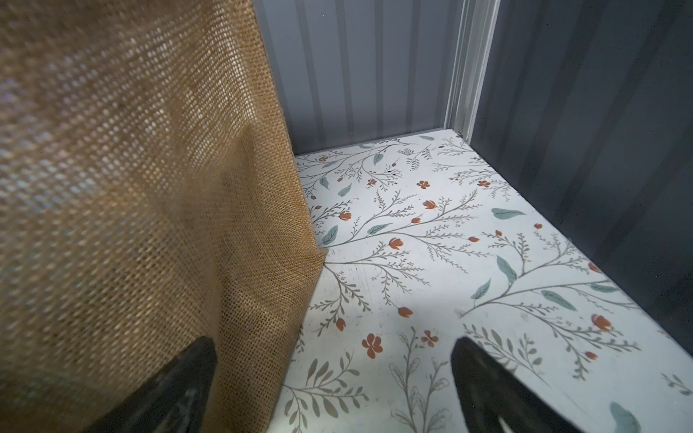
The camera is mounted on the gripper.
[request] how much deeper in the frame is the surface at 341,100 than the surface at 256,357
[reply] 9.6 inches
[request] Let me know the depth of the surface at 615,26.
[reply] 8.9 inches
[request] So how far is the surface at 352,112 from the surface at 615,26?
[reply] 12.1 inches
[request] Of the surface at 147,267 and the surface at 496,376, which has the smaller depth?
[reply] the surface at 496,376
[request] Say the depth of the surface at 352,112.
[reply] 16.8 inches
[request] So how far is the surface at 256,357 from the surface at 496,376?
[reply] 5.9 inches
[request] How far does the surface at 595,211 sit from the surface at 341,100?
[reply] 14.1 inches
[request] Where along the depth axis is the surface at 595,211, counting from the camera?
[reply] 10.4 inches
